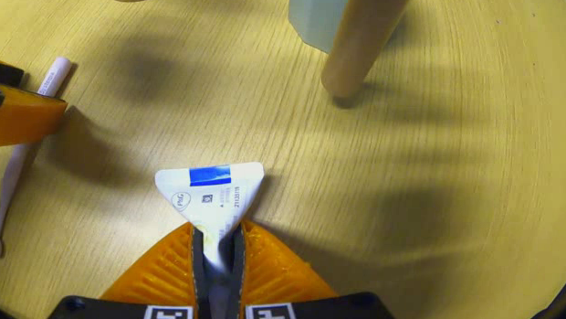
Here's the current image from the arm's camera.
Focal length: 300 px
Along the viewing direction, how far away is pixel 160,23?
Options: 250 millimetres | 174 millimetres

174 millimetres

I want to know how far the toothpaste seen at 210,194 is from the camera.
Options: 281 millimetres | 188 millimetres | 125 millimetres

125 millimetres

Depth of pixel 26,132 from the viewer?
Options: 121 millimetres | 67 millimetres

121 millimetres

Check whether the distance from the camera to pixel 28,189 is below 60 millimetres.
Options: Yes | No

No

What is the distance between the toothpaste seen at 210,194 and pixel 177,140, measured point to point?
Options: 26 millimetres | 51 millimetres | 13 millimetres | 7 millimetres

51 millimetres

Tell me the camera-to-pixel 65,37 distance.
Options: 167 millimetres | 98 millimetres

167 millimetres

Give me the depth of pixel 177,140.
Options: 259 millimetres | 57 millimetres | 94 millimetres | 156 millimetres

156 millimetres

